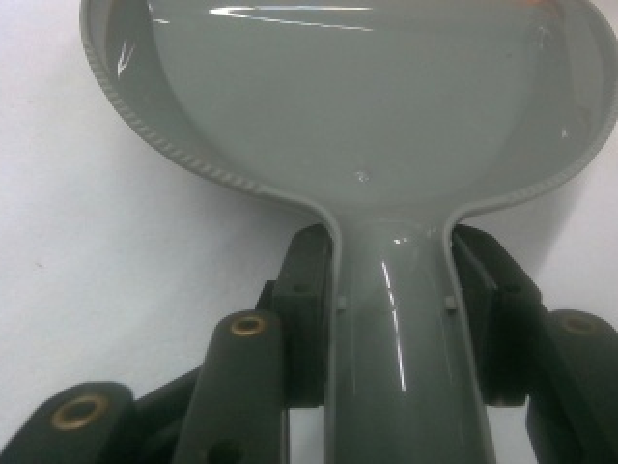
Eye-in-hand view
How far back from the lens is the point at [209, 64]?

The point at [209, 64] sits about 16.1 centimeters away.

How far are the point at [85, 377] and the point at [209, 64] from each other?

Estimated: 11.5 centimeters.

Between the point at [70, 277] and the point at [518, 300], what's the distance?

Roughly 14.1 centimeters in a straight line.

